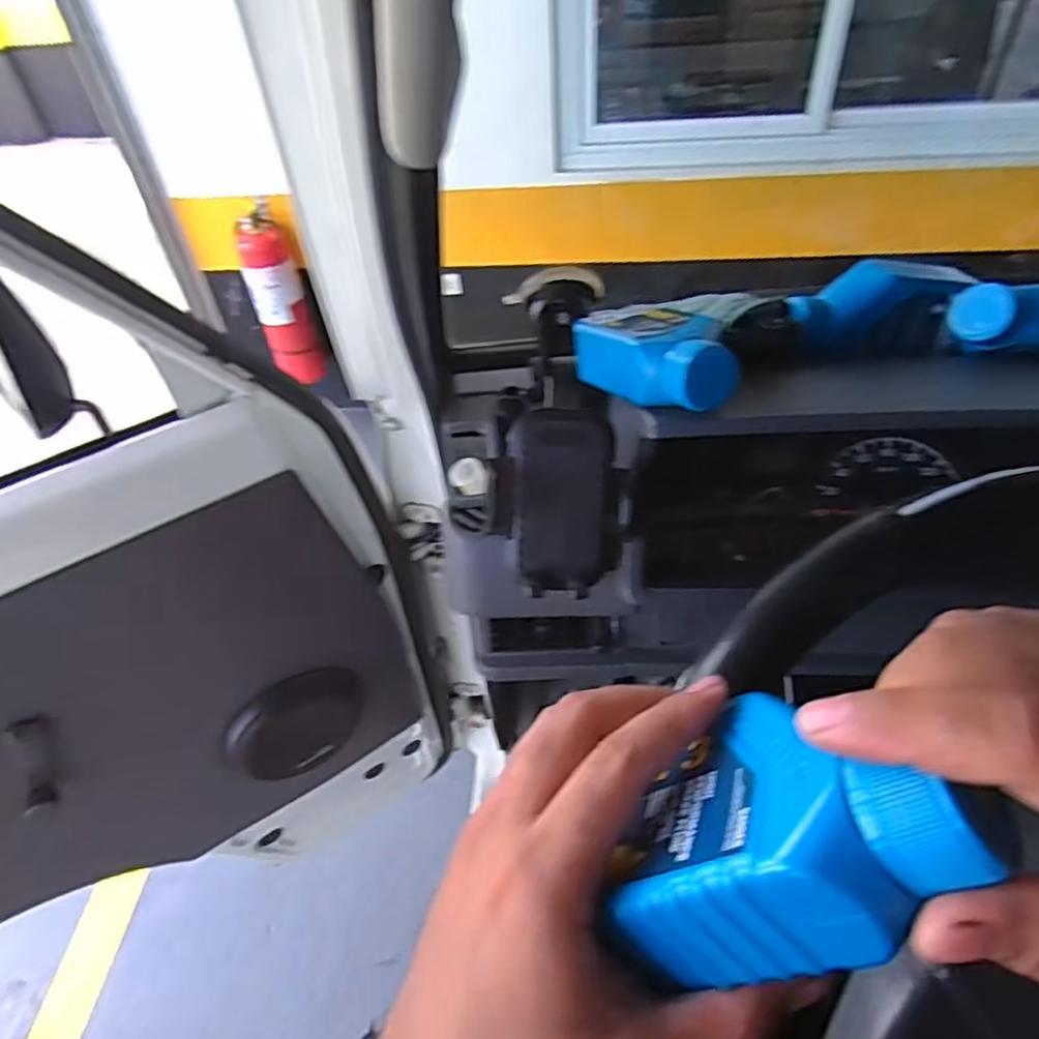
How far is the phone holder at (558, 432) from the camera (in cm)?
49.3
